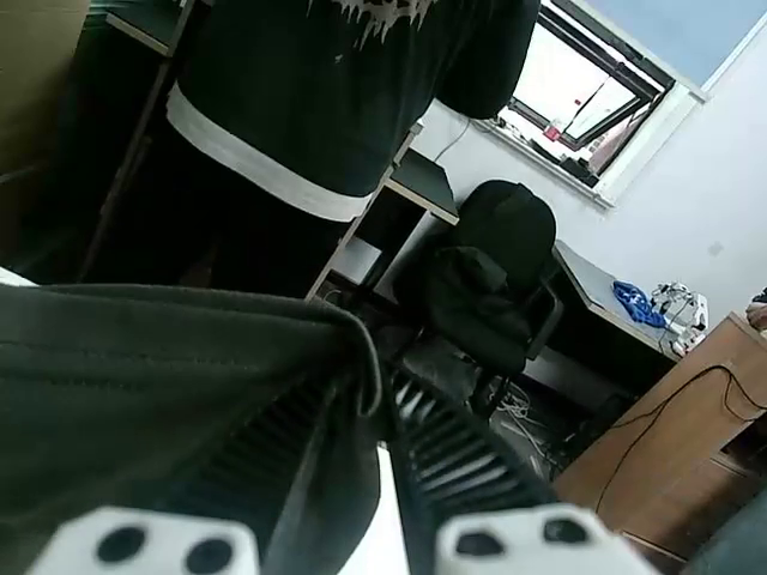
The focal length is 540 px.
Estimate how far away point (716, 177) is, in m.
2.175
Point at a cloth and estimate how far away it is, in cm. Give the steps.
Location: (629, 294)
Edge pixels: (617, 280), (655, 326)
Apparent size = sqrt((655 - 617)^2 + (326 - 280)^2) = 60 px
Real size ≈ 24.9 cm
Distance = focal length * real size / apparent size = 540 * 24.9 / 60 = 224.1 cm
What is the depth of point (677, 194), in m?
2.211
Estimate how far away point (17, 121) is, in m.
1.413
